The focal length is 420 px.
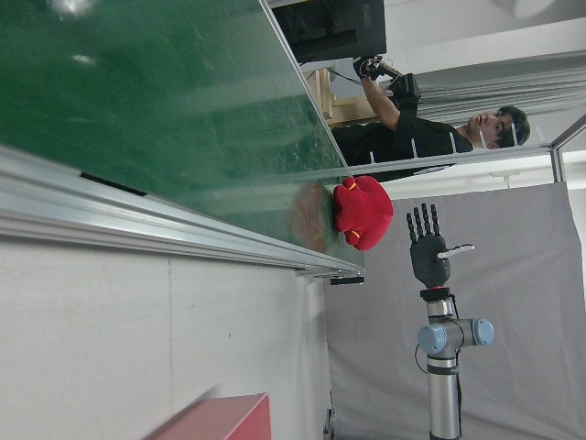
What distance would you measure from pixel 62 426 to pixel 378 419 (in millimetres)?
1452

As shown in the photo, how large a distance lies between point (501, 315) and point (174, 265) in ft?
4.414

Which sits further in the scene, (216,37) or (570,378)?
(570,378)

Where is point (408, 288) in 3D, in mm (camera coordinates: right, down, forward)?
(442, 265, 1636)

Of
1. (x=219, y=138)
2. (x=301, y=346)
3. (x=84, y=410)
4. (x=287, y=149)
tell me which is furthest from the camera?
(x=301, y=346)

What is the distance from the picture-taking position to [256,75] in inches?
16.61

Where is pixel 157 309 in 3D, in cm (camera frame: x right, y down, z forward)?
(-18.2, 11.9, 56.1)

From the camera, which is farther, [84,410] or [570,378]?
[570,378]

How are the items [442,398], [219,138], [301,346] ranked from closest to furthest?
1. [219,138]
2. [442,398]
3. [301,346]

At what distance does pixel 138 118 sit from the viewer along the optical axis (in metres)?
0.211

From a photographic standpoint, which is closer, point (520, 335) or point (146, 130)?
point (146, 130)

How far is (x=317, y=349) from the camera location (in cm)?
149.6

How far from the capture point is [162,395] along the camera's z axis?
55.5 cm

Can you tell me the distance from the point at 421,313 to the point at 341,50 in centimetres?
99.0

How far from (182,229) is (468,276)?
153.5cm

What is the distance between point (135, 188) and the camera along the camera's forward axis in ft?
0.665

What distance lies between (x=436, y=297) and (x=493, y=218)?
0.511 metres

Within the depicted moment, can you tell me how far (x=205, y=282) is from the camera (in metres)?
0.707

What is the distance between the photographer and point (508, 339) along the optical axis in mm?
1529

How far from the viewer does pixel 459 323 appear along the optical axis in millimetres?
1199

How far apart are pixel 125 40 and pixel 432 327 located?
3.632 feet

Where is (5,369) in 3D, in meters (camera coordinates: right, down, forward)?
(-0.236, 0.122, 0.342)

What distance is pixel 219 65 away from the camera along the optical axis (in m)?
0.325
